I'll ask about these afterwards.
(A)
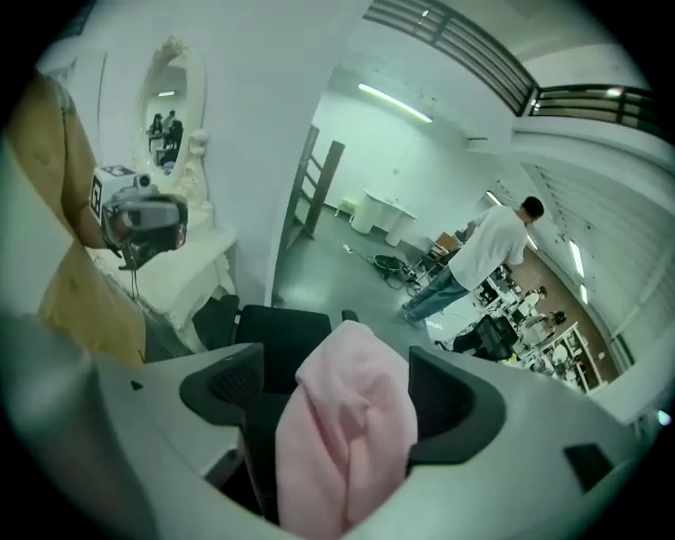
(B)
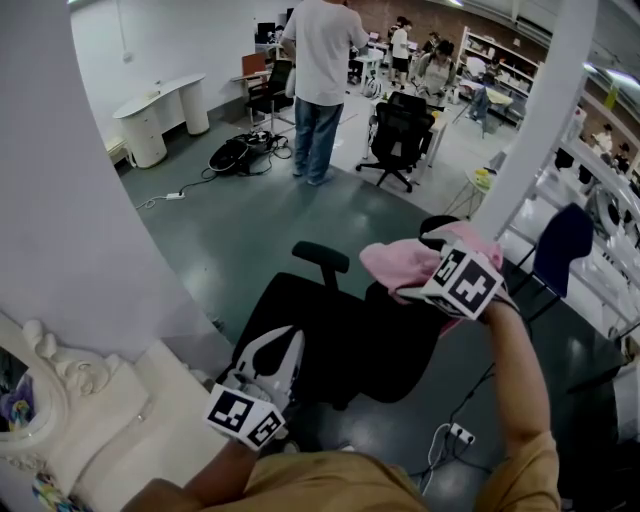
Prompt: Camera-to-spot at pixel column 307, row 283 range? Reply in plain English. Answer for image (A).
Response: Measured from the camera, the spot at pixel column 307, row 283 is 1.79m away.

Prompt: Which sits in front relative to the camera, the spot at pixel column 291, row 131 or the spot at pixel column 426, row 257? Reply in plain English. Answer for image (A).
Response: Out of the spot at pixel column 291, row 131 and the spot at pixel column 426, row 257, closest to the camera is the spot at pixel column 291, row 131.

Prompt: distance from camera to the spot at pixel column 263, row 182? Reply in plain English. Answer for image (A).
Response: The camera sees the spot at pixel column 263, row 182 at a depth of 0.53m.

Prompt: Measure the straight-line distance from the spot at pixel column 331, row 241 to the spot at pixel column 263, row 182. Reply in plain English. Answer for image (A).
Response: A string stretched from the spot at pixel column 331, row 241 to the spot at pixel column 263, row 182 would measure 2.09m.

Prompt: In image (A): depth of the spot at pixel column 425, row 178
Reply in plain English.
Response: Along the camera's viewing axis, the spot at pixel column 425, row 178 is 2.77m out.

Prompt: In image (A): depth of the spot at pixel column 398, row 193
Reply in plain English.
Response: From where the picture was taken, the spot at pixel column 398, row 193 is about 3.05m away.

